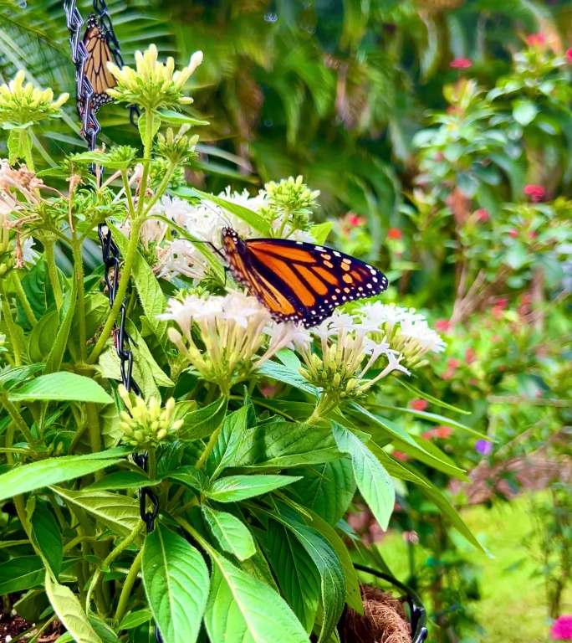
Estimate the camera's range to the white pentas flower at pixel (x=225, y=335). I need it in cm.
40.3 centimetres
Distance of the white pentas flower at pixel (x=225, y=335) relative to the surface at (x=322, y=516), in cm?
11.4 centimetres
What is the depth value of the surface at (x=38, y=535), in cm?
44.2 centimetres
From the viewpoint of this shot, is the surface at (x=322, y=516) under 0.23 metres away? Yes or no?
No
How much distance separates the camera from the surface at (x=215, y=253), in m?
0.444 metres
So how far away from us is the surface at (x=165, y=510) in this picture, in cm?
43.5 centimetres
